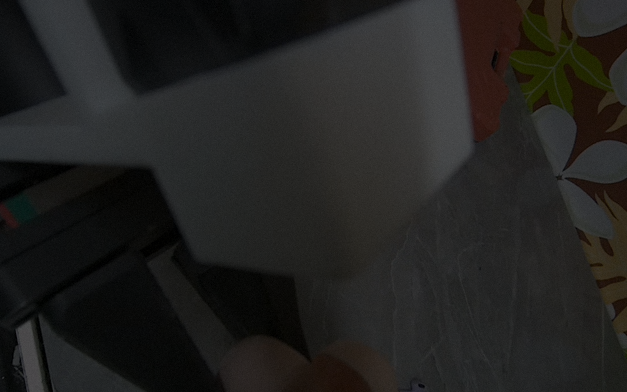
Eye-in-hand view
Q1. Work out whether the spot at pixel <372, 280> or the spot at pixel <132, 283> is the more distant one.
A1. the spot at pixel <372, 280>

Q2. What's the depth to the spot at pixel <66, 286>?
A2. approximately 7.7 centimetres

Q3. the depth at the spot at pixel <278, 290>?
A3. approximately 11.3 centimetres

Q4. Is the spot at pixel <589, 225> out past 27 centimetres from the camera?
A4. yes

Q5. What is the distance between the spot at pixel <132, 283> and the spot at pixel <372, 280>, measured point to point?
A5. approximately 33.7 centimetres

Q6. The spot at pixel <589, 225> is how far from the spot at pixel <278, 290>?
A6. approximately 71.0 centimetres

